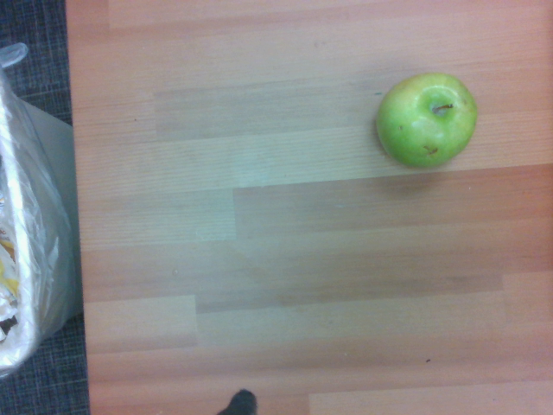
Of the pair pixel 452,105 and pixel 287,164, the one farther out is pixel 287,164.
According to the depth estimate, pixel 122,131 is 447 mm from the camera.
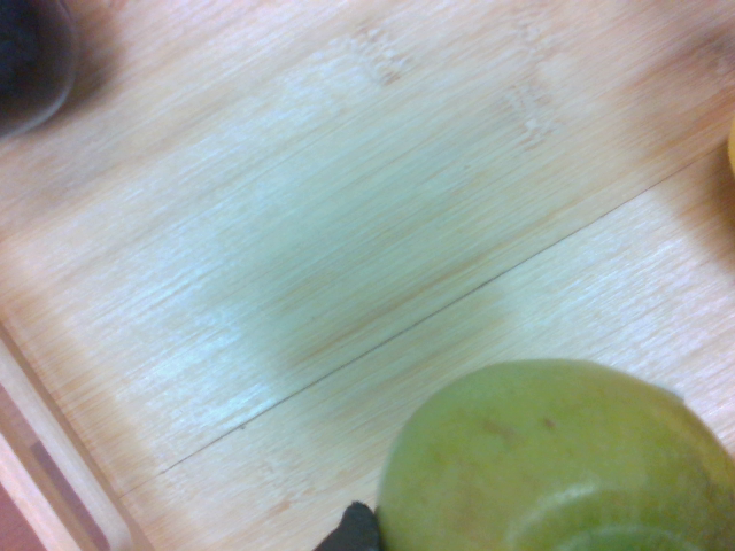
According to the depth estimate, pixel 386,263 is 202 mm from the camera.
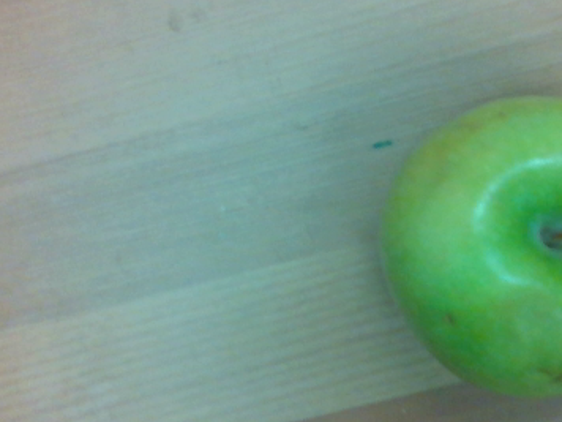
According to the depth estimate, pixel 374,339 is 263 mm from the camera.
